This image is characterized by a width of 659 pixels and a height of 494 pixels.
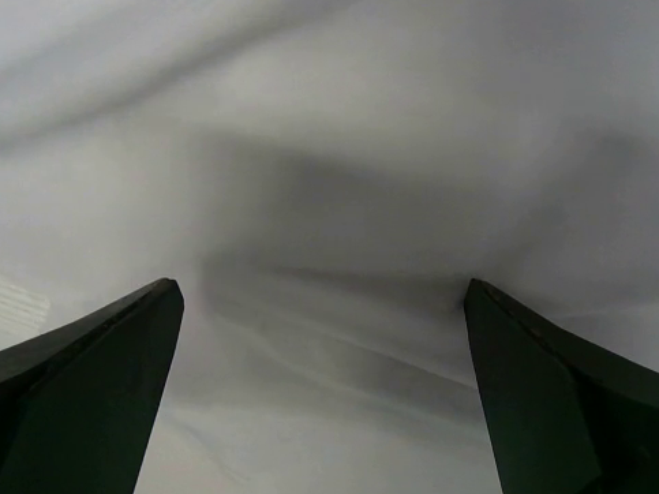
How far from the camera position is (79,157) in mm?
160

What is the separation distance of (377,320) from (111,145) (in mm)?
94

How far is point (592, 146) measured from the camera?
0.389 ft

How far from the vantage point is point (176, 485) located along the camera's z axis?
0.261 m

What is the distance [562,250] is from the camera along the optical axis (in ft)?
0.444

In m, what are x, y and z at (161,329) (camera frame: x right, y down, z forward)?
(-0.042, 0.021, 0.137)

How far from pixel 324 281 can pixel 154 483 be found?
0.556 ft

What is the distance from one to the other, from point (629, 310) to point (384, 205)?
7.2 cm

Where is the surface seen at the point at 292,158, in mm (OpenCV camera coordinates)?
(-10, -23, 141)

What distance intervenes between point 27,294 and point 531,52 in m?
0.193

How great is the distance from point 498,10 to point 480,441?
5.57 inches

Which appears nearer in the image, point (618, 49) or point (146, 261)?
point (618, 49)

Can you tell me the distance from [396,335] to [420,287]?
2.1cm

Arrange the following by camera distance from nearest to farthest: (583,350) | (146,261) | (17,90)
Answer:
(583,350)
(17,90)
(146,261)

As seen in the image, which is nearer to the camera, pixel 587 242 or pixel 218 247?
pixel 587 242

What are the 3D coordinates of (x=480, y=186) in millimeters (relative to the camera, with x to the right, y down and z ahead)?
(38, -15, 132)

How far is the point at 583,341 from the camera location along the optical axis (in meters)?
0.099

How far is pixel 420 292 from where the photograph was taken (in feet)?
0.510

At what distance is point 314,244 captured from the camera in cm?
15.6

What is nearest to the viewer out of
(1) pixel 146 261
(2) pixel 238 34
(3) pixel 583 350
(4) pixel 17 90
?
(3) pixel 583 350

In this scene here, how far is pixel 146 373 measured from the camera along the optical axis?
0.416 feet

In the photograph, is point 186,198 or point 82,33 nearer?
point 82,33

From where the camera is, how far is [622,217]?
126 millimetres
